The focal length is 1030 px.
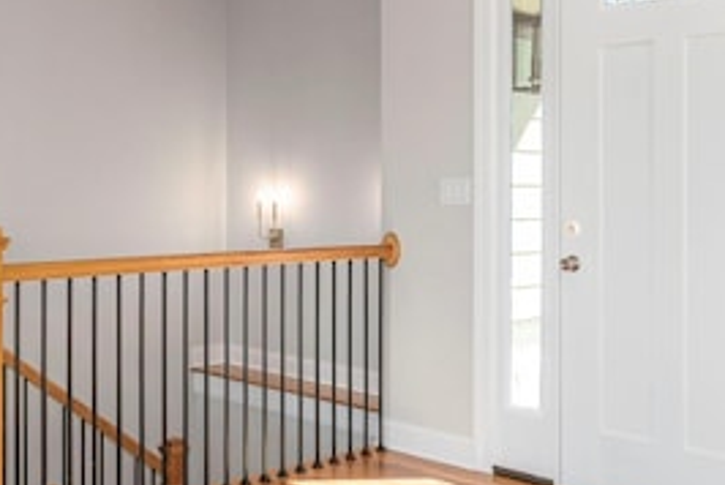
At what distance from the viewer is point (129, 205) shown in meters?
6.32

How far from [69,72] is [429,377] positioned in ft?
9.86

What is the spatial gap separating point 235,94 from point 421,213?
270cm

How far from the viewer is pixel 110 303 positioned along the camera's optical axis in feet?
20.8

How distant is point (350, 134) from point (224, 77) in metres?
1.24

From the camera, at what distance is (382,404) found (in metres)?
4.63

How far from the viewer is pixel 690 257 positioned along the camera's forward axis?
363 cm

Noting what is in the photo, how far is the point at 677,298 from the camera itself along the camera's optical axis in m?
3.67

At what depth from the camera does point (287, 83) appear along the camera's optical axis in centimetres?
640

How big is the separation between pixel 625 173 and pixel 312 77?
2.85 m

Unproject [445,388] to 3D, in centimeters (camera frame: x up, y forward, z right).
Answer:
(-61, 439, 34)

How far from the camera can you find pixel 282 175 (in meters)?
6.44

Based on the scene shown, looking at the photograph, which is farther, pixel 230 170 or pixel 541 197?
pixel 230 170

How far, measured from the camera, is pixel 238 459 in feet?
21.3

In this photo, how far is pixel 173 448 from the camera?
5.66 metres

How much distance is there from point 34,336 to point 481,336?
296 centimetres

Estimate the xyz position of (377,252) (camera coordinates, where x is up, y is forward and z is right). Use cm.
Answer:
(-4, 452, 6)

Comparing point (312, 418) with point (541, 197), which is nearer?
point (541, 197)

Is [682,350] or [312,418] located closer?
[682,350]

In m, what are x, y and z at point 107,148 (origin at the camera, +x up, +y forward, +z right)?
(0.58, 6.19, -1.57)

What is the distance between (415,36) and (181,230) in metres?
2.72
